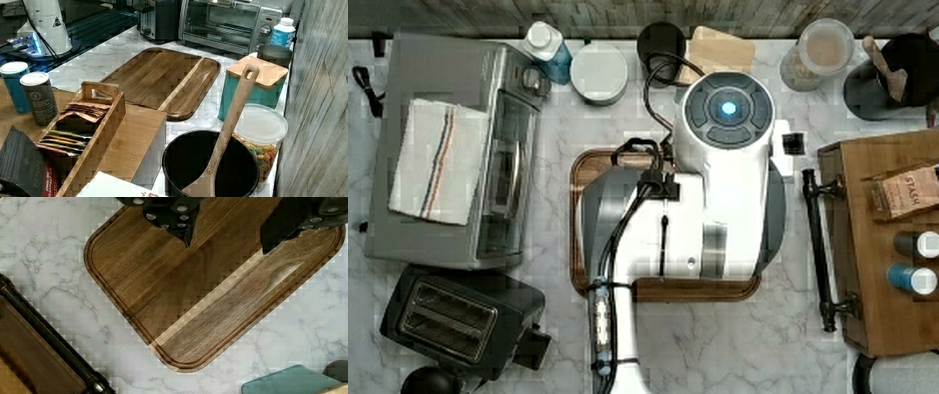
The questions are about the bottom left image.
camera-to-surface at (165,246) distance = 456 mm
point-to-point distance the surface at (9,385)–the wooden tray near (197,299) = 300 mm
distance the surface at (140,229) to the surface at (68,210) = 149 mm
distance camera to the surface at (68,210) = 488 mm
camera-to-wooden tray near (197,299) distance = 438 mm
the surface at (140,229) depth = 463 mm
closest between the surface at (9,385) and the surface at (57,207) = the surface at (9,385)
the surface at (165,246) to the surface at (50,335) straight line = 238 mm
